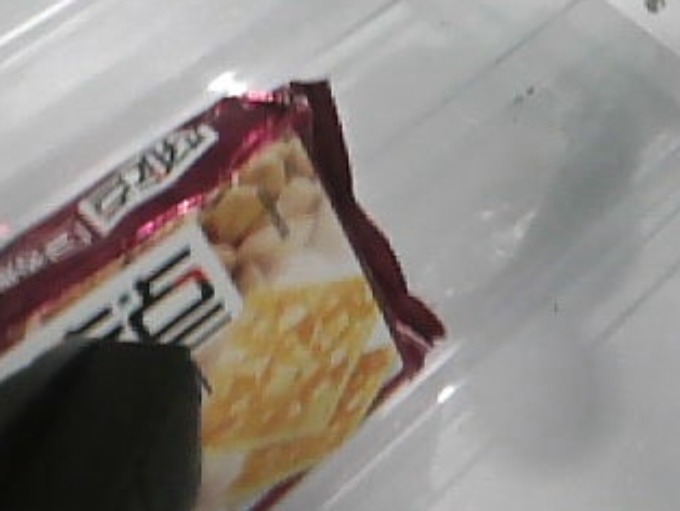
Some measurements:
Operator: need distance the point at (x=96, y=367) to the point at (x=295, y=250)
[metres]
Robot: 0.188 meters.
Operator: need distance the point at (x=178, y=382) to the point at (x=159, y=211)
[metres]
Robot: 0.169 meters.
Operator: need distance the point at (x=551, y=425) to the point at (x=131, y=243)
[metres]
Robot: 0.164 meters.
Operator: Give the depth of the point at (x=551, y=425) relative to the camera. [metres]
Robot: 0.360 meters.
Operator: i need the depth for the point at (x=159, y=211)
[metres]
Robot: 0.274 meters.
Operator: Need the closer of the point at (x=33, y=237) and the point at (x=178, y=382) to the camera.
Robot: The point at (x=178, y=382).
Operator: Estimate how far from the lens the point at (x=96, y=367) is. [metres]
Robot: 0.110 meters.
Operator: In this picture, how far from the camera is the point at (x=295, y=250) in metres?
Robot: 0.298 meters.
